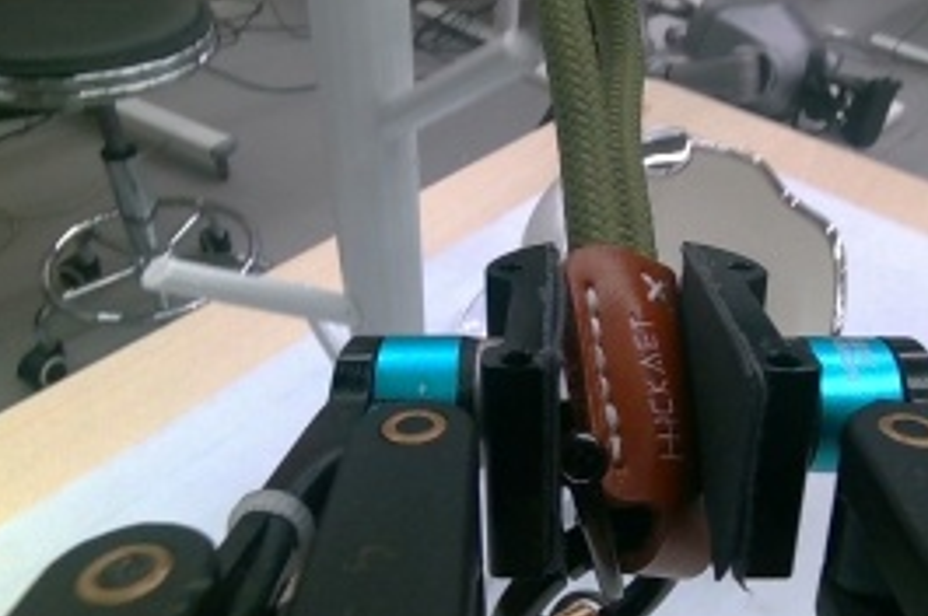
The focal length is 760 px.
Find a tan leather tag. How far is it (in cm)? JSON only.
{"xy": [628, 376], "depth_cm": 8.8}
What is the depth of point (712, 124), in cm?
61.7
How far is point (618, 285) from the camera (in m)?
0.094
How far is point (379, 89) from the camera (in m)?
0.155
